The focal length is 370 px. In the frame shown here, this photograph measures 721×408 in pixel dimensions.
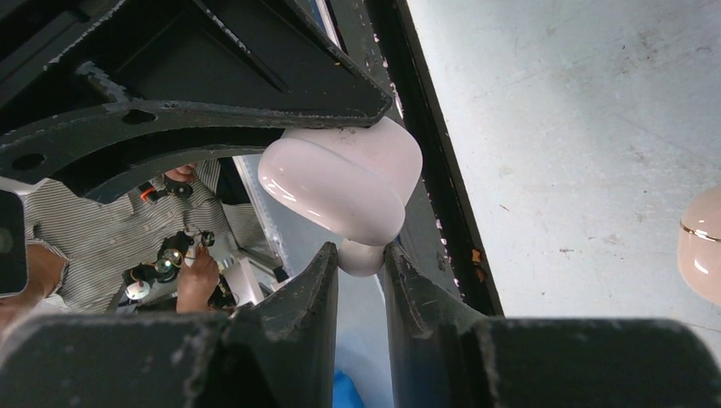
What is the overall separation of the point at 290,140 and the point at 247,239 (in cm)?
98.5

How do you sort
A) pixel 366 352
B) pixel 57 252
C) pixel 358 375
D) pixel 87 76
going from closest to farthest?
pixel 87 76 < pixel 366 352 < pixel 358 375 < pixel 57 252

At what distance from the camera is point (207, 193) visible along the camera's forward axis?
1003 mm

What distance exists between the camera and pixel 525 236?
0.204 meters

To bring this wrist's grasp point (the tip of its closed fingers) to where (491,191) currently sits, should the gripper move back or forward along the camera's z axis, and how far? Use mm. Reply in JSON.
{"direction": "forward", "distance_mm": 63}

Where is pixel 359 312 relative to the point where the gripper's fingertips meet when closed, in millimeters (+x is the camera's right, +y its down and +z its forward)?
(-5, 120, 319)

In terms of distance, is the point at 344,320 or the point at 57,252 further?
the point at 57,252

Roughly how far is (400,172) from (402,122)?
0.130m

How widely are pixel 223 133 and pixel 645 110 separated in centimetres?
16.2

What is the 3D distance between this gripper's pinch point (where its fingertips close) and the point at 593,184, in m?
0.107

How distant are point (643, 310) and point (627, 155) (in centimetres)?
7.3

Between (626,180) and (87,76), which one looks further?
(626,180)

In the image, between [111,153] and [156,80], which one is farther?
[111,153]

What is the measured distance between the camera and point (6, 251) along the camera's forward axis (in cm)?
13.9

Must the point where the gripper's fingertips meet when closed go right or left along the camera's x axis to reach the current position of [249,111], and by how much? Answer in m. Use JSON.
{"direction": "left", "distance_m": 0.036}

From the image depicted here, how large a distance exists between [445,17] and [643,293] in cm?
16.4

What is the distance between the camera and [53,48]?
9.9cm

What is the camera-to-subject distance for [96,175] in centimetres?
14.0

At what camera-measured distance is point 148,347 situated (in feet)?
0.107

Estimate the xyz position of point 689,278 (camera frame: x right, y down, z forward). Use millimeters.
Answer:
(114, 26, 127)

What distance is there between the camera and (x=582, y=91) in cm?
15.0

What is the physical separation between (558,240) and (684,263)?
6.2cm

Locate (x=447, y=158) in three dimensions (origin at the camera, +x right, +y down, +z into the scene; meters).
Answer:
(0.057, -0.031, 0.249)

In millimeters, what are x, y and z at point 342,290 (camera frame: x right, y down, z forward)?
(-29, 115, 492)

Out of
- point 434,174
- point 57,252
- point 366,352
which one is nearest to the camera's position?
point 434,174

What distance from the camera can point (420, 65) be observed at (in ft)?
0.729

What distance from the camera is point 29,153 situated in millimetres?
101
